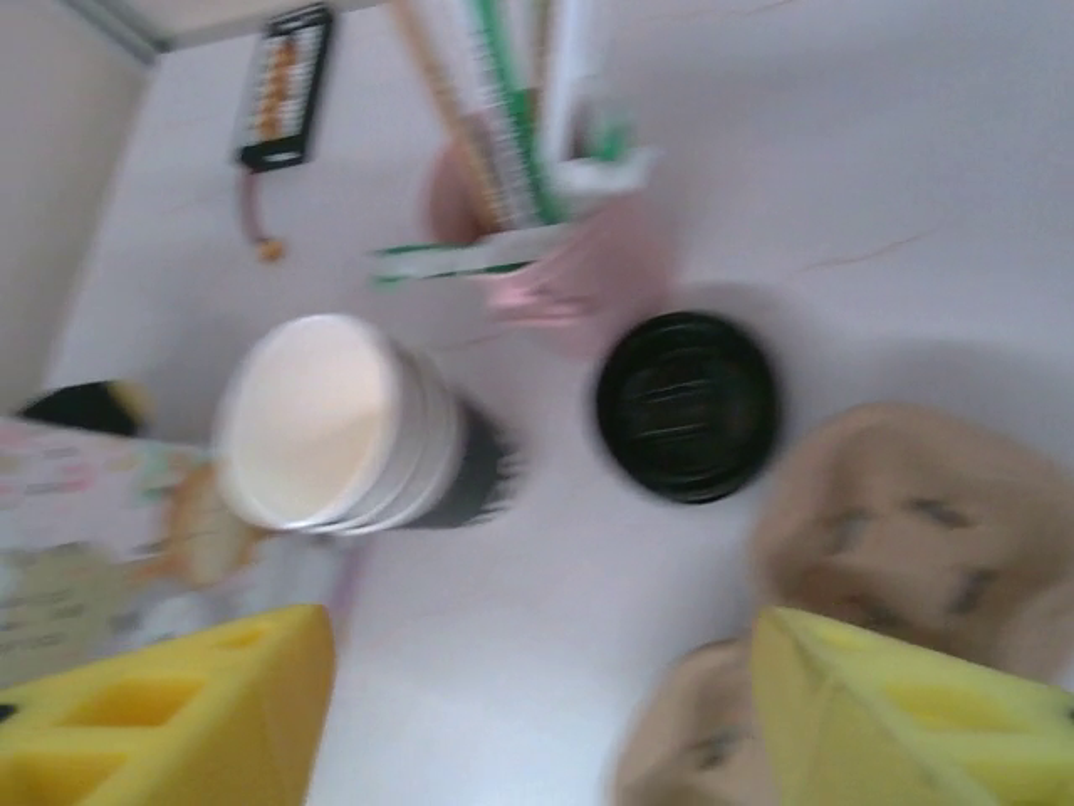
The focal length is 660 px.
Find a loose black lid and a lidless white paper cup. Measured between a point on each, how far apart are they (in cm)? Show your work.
Loose black lid: at (685, 403), depth ≈ 32.2 cm
Lidless white paper cup: at (338, 423), depth ≈ 27.9 cm
Offset in the image plane ≈ 15.7 cm
Depth offset = 32.2 - 27.9 = 4.3 cm
Straight-line distance = √(offset in the image plane² + depth offset²) = √(15.7² + 4.3²) = 16.3 cm
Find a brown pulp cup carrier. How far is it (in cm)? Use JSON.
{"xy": [907, 521], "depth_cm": 27.3}
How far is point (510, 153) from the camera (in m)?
0.301
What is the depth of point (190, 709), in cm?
6.4
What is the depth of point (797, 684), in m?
0.079
